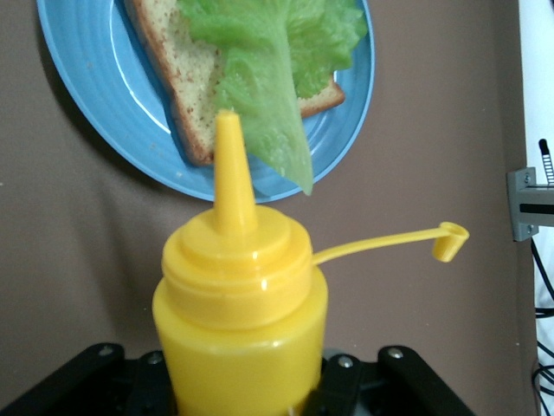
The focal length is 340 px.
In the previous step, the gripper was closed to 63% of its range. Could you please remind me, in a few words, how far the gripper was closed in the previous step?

63% of its range

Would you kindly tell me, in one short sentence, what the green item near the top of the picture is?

It is a piece of lettuce.

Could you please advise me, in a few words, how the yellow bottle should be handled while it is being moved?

Hold it upright, without squeezing hard.

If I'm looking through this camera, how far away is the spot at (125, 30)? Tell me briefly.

Around 18.0 cm.

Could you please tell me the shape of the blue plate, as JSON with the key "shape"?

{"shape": "round"}

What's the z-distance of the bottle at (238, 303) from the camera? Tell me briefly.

Somewhere near 7.8 cm.

